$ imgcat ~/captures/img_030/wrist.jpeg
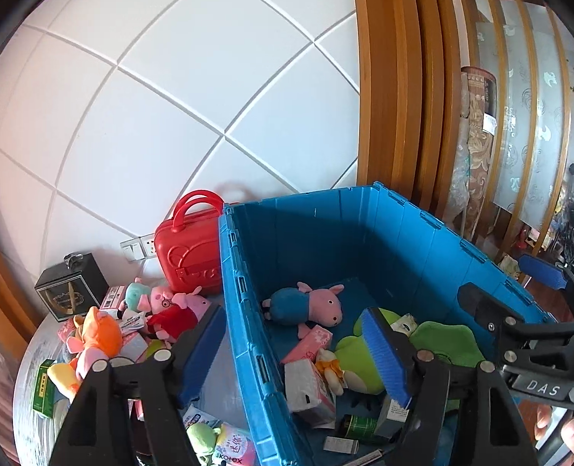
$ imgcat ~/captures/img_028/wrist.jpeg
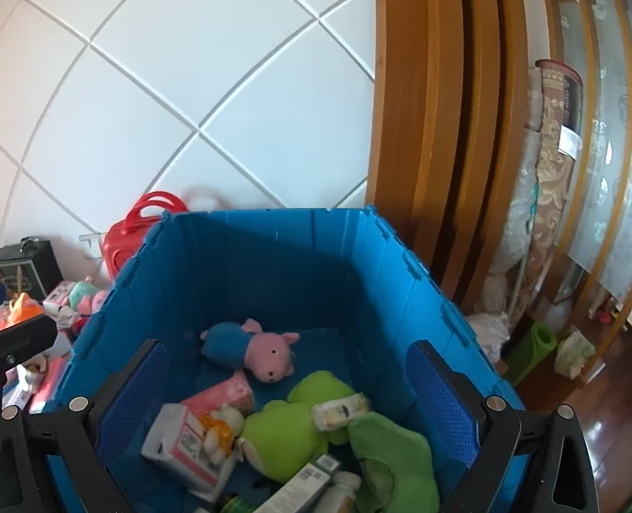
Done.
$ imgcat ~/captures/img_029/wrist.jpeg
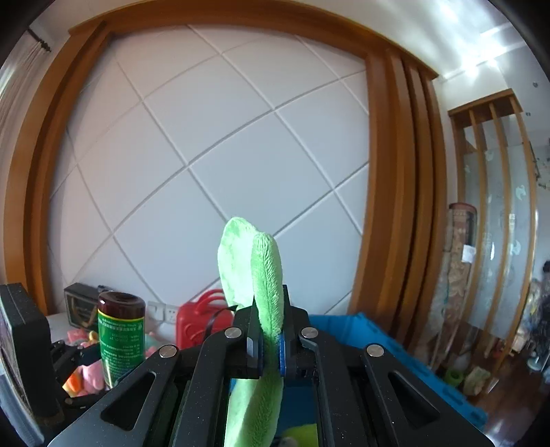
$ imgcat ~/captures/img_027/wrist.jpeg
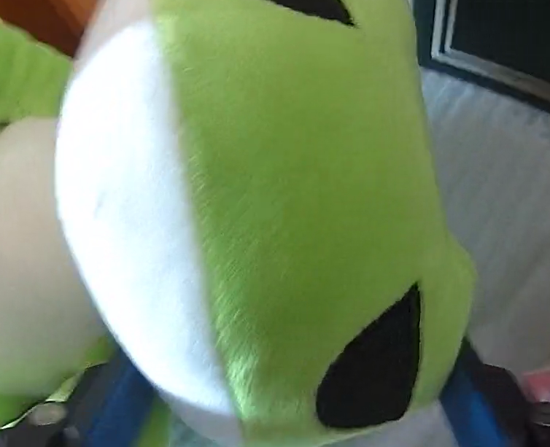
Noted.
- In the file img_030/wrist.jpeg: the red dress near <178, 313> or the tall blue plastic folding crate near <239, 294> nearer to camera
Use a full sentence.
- Comparing how far the red dress near <178, 313> and the tall blue plastic folding crate near <239, 294> are from the camera, the nearer is the tall blue plastic folding crate.
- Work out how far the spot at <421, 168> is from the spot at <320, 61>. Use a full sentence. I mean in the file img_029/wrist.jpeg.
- Measured point to point, the spot at <421, 168> and the spot at <320, 61> are 709 millimetres apart.
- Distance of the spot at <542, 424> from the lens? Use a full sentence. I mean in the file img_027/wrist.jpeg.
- The camera sees the spot at <542, 424> at a depth of 69 millimetres.
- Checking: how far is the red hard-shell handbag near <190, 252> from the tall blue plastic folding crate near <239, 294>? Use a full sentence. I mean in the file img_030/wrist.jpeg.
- The vector from the red hard-shell handbag near <190, 252> to the tall blue plastic folding crate near <239, 294> has a length of 355 millimetres.
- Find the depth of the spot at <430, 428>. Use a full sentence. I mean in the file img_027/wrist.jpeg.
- The spot at <430, 428> is at a depth of 123 millimetres.
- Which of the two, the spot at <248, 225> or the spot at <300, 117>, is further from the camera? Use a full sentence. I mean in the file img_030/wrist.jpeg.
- Of the spot at <248, 225> and the spot at <300, 117>, the more distant from the viewpoint is the spot at <300, 117>.
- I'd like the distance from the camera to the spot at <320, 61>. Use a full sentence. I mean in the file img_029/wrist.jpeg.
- Along the camera's viewing axis, the spot at <320, 61> is 772 millimetres out.
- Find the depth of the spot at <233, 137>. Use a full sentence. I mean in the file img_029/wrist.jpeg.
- The estimated depth of the spot at <233, 137> from the camera is 740 millimetres.
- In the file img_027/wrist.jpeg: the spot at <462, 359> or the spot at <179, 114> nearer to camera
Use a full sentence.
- Comparing how far the spot at <462, 359> and the spot at <179, 114> are from the camera, the nearer is the spot at <179, 114>.
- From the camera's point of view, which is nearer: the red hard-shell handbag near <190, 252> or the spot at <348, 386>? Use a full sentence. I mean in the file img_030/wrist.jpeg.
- Between the red hard-shell handbag near <190, 252> and the spot at <348, 386>, the one more in the foreground is the spot at <348, 386>.
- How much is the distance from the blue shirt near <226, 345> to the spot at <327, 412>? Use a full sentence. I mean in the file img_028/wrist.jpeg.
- The 3D distance between the blue shirt near <226, 345> and the spot at <327, 412> comes to 238 millimetres.
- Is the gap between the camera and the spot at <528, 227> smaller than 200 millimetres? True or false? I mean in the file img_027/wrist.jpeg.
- True.
